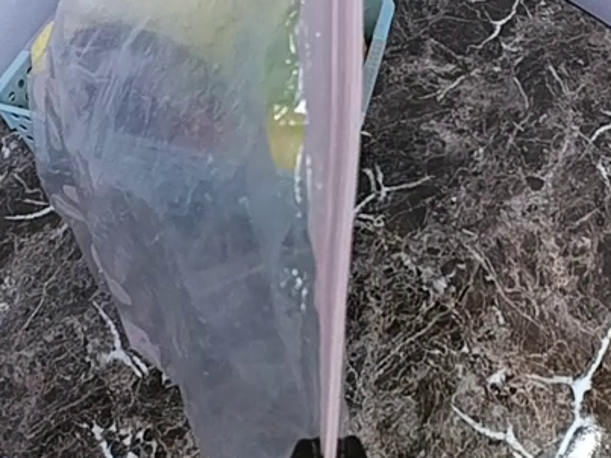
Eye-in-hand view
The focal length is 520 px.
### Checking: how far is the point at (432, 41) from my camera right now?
506 mm

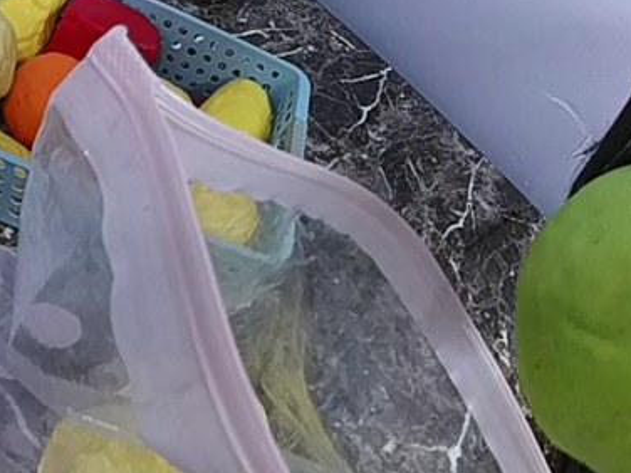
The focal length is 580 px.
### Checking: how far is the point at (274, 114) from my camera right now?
497 mm

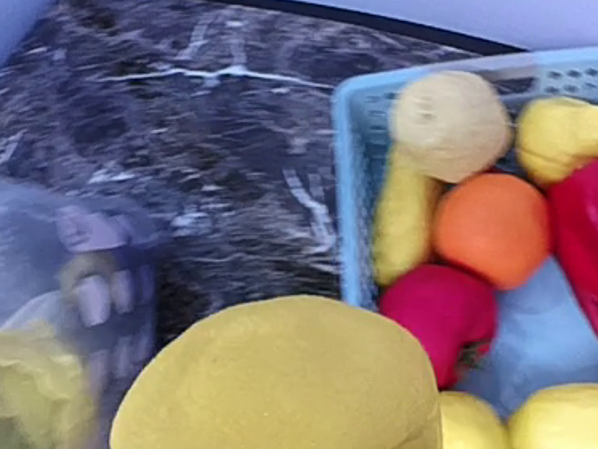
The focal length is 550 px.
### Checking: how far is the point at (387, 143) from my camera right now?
397 mm

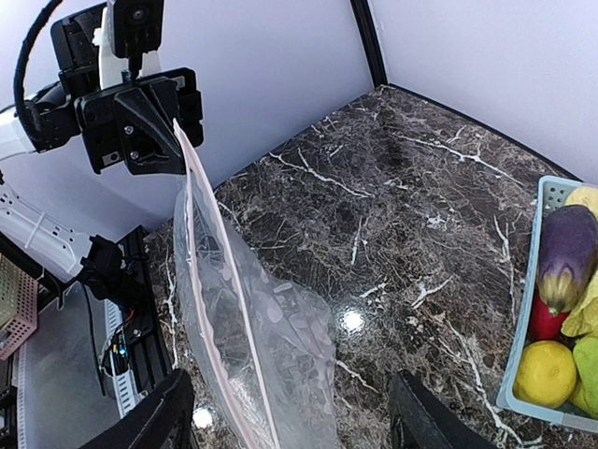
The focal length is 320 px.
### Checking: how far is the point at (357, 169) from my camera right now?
574 mm

